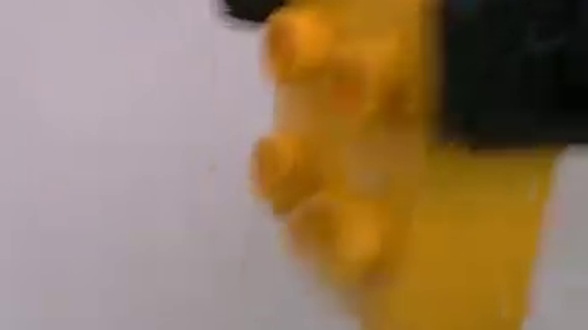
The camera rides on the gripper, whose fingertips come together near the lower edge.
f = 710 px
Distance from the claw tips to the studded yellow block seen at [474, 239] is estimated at 1.2 in.
